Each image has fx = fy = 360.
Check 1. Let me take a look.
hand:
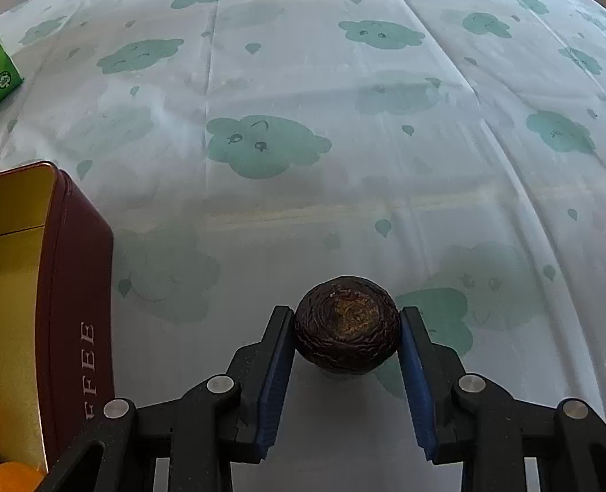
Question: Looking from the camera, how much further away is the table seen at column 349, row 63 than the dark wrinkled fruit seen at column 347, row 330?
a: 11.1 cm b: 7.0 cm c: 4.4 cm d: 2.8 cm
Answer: a

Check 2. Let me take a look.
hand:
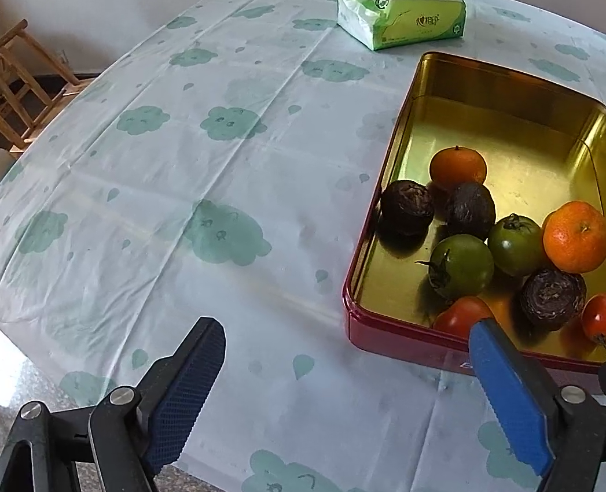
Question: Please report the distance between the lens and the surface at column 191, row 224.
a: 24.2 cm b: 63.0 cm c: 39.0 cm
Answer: a

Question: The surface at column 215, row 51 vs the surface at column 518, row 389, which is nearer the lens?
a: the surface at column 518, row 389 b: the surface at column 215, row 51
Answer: a

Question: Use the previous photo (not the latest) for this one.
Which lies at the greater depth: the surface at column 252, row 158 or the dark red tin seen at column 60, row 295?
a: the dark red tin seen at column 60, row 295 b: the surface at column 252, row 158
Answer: b

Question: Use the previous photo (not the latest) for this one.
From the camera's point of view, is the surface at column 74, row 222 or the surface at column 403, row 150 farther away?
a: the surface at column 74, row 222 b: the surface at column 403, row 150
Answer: b

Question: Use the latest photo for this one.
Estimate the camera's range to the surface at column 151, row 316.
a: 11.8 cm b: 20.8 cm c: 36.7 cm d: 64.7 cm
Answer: b

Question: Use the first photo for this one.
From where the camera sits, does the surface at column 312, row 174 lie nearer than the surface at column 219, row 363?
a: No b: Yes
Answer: a

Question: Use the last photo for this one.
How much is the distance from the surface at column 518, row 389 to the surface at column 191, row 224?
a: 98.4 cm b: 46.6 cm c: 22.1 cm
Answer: c

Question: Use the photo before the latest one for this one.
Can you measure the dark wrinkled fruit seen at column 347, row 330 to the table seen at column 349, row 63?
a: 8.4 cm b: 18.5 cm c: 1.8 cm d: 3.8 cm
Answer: b

